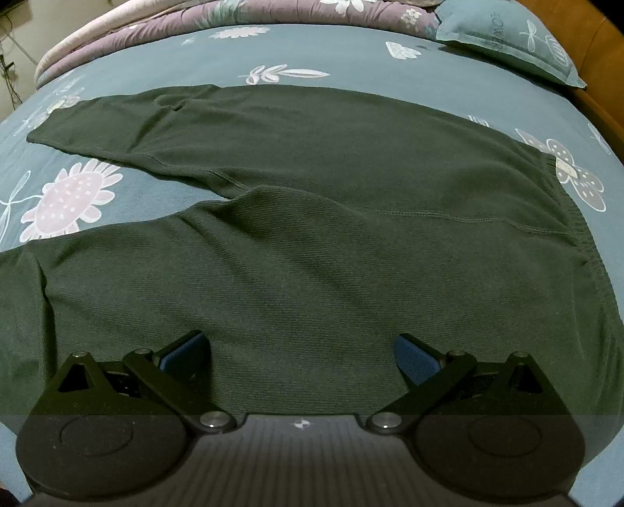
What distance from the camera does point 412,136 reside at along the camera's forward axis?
230 millimetres

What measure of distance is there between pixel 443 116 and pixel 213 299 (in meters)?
0.292

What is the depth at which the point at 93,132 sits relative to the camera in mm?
277

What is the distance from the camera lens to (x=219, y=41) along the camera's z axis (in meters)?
0.478

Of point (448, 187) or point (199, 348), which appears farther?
point (448, 187)

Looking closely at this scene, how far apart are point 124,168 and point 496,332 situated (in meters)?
0.324

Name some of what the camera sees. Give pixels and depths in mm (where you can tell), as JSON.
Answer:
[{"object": "smooth printed cotton-like bedsheet", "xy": [351, 59], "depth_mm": 370}, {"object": "pillow", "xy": [507, 39]}]

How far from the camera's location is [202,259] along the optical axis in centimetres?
16.5

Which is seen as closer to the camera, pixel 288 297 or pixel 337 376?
pixel 337 376

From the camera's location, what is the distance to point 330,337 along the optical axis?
13.9 cm

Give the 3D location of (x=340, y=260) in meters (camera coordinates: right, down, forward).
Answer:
(0.021, -0.004, 0.161)

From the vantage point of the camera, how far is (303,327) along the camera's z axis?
14.3cm

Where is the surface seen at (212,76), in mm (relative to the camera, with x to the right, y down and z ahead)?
(-132, -279, 341)

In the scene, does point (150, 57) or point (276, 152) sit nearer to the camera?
point (276, 152)

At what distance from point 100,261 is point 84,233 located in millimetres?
31

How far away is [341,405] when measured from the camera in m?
0.122

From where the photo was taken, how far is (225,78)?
0.332 m

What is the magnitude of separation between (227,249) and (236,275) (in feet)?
0.059
